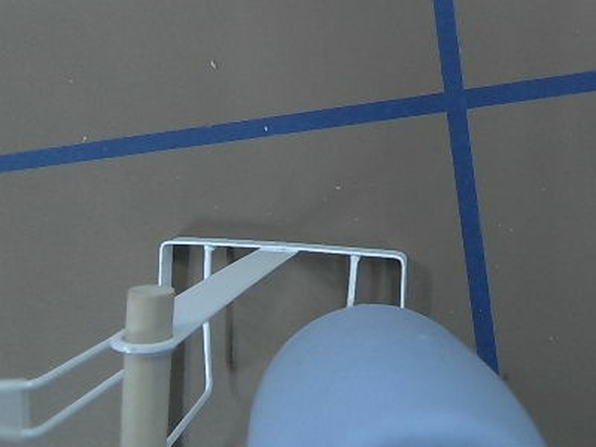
Input: Which is at less depth: the point at 480,227 or the point at 33,380?
Output: the point at 480,227
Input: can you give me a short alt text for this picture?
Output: a white wire rack with an upright beige rod on a brownish-grey surface crossed by blue lines.
Input: Which is further into the scene, the spot at 403,432 or the rod at 145,417?
Output: the rod
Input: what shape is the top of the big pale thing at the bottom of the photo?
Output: rounded, like a dome
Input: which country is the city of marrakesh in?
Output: marrakesh is in morocco.
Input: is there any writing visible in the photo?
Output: no, none that i can see
